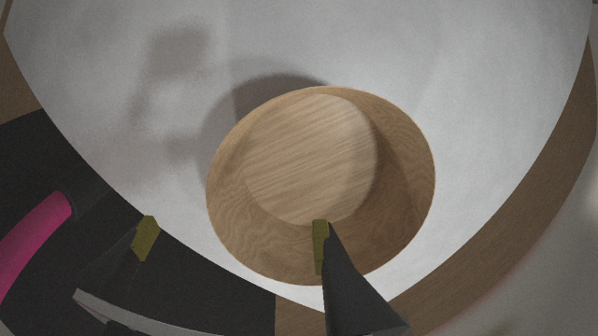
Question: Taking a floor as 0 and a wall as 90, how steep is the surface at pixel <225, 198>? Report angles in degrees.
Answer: 82°

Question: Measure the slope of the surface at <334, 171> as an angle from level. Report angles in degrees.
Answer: 0°

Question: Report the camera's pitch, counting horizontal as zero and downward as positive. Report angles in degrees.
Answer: 66°

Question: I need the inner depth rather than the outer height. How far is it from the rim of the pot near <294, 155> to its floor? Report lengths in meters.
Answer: 0.083 metres

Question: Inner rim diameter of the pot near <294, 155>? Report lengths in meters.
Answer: 0.179 metres

